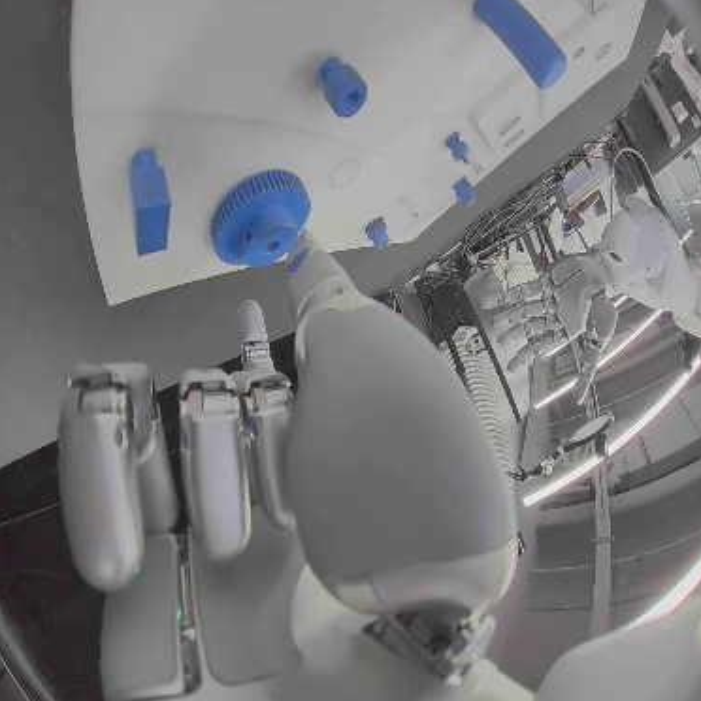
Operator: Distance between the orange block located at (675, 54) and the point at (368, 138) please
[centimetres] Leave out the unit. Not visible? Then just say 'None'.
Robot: None
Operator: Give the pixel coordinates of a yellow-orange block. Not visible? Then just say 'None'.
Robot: None
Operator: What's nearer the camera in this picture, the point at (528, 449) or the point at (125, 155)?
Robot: point at (125, 155)
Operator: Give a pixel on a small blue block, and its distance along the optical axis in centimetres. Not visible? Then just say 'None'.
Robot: (151, 202), 6.0cm
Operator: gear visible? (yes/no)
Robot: yes
